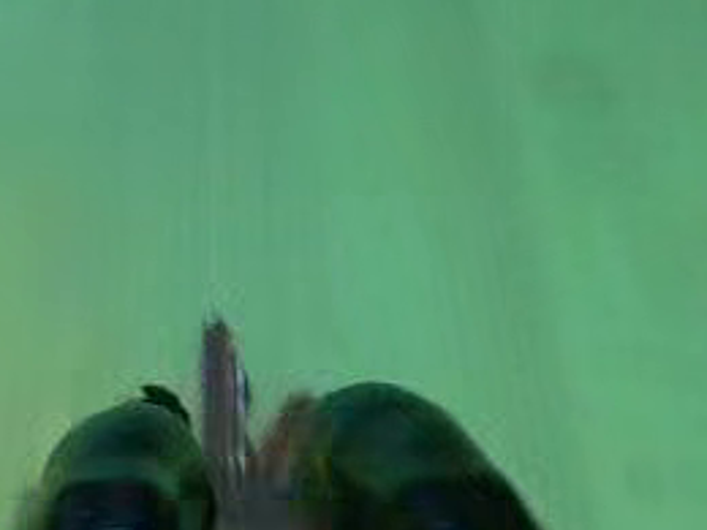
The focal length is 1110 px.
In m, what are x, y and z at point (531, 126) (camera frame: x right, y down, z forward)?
(0.033, -0.026, 0.216)

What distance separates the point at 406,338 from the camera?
177 mm

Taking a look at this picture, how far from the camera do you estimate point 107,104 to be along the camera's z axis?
0.632 feet

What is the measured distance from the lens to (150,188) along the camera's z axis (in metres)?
0.18

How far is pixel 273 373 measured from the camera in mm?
166

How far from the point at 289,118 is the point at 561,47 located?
6.5cm

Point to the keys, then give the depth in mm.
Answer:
(227,452), 153 mm

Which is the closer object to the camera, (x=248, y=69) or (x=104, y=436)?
(x=104, y=436)

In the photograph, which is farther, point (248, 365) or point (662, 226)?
point (662, 226)

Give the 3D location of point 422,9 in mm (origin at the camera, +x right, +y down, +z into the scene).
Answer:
(13, -51, 231)

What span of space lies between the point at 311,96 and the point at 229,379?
67mm

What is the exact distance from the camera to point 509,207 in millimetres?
201

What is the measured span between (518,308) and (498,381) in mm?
16

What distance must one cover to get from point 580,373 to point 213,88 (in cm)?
8.1

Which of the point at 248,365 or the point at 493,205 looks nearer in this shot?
the point at 248,365

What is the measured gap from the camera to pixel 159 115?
0.19 meters

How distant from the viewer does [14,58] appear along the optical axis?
0.638ft

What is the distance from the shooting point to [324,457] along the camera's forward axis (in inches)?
3.67
